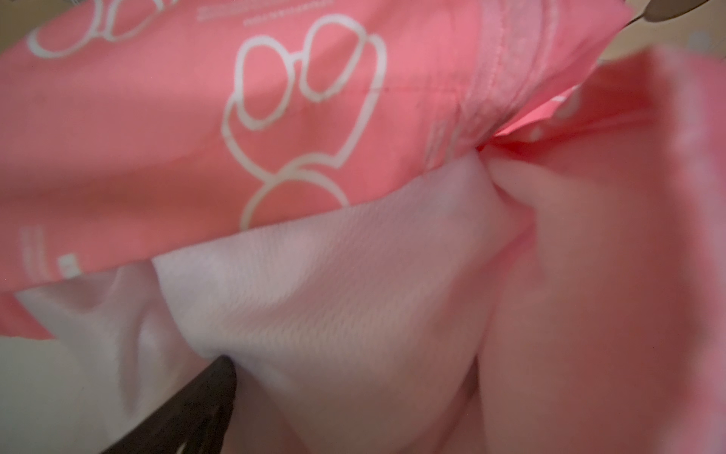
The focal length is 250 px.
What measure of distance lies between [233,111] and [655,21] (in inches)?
23.48

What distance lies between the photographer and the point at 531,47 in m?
0.064

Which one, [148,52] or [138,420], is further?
[138,420]

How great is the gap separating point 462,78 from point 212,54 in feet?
0.222

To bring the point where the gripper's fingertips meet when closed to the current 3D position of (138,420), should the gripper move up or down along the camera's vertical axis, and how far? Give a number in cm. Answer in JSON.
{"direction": "down", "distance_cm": 2.0}

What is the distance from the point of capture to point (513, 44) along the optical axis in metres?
0.064

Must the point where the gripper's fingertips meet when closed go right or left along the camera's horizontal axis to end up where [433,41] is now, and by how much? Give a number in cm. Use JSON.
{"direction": "right", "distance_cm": 1.9}

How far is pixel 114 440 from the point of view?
107 mm

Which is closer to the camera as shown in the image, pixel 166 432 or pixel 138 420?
pixel 166 432

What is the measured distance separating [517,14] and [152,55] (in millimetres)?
98

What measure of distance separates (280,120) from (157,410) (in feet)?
0.262

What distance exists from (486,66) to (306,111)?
0.159ft

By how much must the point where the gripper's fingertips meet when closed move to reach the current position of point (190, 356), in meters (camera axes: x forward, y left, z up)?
(0.002, 0.065, 0.004)

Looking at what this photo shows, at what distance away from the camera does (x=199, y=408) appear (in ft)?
0.243

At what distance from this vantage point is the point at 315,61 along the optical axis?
0.223 feet

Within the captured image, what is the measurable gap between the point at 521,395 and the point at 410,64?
0.301 ft

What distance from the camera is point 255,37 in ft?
0.226

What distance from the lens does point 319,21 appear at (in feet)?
0.221

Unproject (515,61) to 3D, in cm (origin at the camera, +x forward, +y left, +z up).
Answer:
(6.5, -3.9, 3.9)

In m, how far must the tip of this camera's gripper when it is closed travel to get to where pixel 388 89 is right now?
0.089

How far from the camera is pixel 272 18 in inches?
2.71

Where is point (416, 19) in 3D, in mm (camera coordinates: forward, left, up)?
(66, -14, 50)

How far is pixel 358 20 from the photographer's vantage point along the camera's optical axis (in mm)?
66

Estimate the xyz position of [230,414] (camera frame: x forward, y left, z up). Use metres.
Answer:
(0.090, 0.047, -0.063)

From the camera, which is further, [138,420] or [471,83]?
[138,420]
